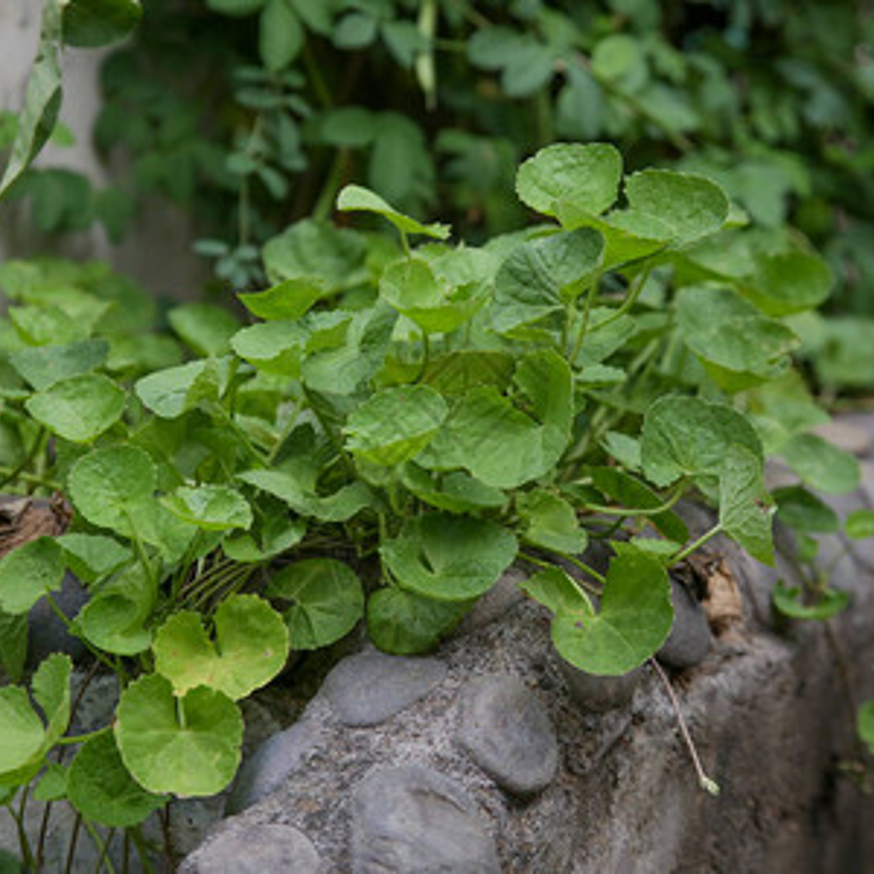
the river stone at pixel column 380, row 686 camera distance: 95 cm
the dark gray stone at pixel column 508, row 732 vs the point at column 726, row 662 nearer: the dark gray stone at pixel column 508, row 732
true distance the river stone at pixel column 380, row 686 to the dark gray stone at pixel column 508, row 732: 7 cm
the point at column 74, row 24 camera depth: 105 cm
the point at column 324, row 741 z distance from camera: 93 cm
